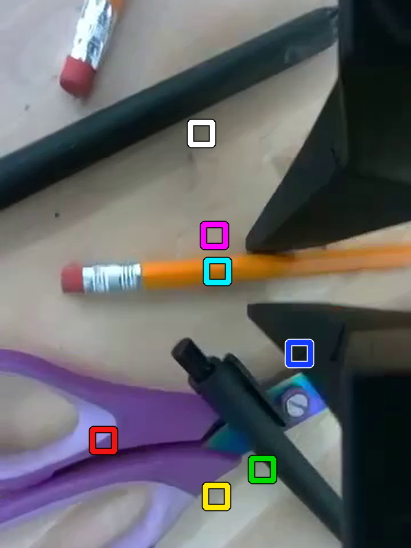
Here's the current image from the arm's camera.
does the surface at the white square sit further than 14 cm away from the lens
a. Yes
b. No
b. No
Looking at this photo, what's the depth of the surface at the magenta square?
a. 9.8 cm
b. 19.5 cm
a. 9.8 cm
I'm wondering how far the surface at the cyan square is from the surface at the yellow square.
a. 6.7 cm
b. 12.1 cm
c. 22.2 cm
a. 6.7 cm
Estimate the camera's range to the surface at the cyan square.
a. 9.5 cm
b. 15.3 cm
a. 9.5 cm
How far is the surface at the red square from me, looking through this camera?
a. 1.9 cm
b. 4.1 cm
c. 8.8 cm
c. 8.8 cm
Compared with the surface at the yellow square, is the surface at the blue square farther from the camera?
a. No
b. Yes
a. No
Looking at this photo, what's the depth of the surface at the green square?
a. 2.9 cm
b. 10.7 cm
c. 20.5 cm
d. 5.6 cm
b. 10.7 cm
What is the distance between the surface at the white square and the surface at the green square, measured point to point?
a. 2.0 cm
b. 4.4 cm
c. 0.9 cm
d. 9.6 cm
d. 9.6 cm
